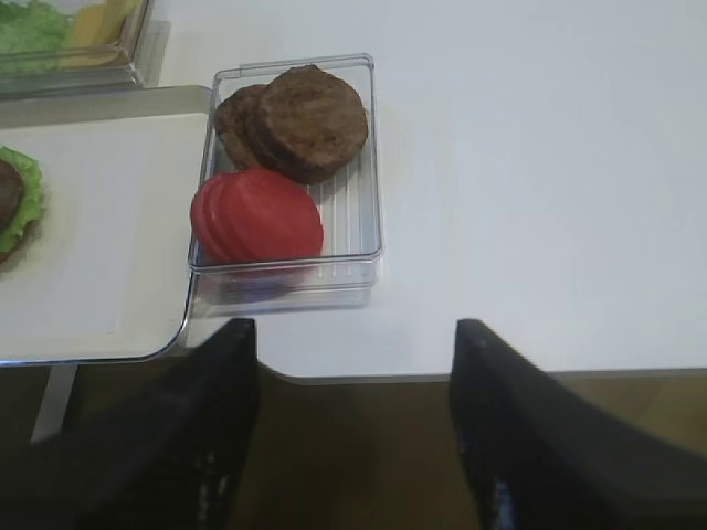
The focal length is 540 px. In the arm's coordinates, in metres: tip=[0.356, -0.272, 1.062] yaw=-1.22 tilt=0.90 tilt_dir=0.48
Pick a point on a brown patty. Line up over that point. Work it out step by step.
Brown patty: pixel (232, 113)
Going straight down, the gripper lands at: (417, 480)
Error right in the image ≈ -0.127 m
Error up in the image ≈ 0.266 m
Image right, in the arm's axes = (cos(yaw), sin(yaw)) = (cos(-1.22), sin(-1.22)) = (0.344, -0.939)
Image up, in the arm's axes = (-sin(yaw), cos(yaw)) = (0.939, 0.344)
Move = error right × image right + error up × image up = -0.127 × (0.344, -0.939) + 0.266 × (0.939, 0.344) = (0.206, 0.211) m
Goal = tip + move = (0.356, -0.272) + (0.206, 0.211) = (0.562, -0.061) m
Distance to move = √(0.206² + 0.211²) = 0.295 m
Lined up already (within 0.02 m)? 0.295 ≥ 0.02, so no
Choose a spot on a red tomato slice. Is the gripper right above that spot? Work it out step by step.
Red tomato slice: pixel (273, 223)
Going straight down, the gripper lands at: (417, 480)
Error right in the image ≈ -0.088 m
Error up in the image ≈ 0.162 m
Image right, in the arm's axes = (cos(yaw), sin(yaw)) = (cos(-1.22), sin(-1.22)) = (0.344, -0.939)
Image up, in the arm's axes = (-sin(yaw), cos(yaw)) = (0.939, 0.344)
Move = error right × image right + error up × image up = -0.088 × (0.344, -0.939) + 0.162 × (0.939, 0.344) = (0.122, 0.138) m
Goal = tip + move = (0.356, -0.272) + (0.122, 0.138) = (0.478, -0.134) m
Distance to move = √(0.122² + 0.138²) = 0.184 m
Lined up (within 0.02 m)? 0.184 ≥ 0.02, so no
